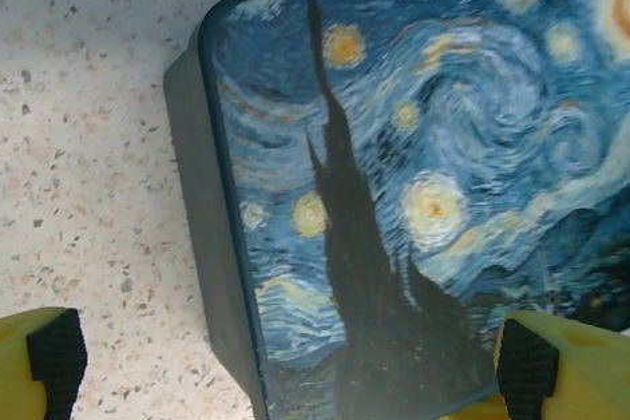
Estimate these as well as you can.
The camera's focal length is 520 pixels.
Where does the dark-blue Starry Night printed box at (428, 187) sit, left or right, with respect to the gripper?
right

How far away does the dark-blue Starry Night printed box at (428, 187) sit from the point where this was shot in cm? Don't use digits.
fifteen centimetres

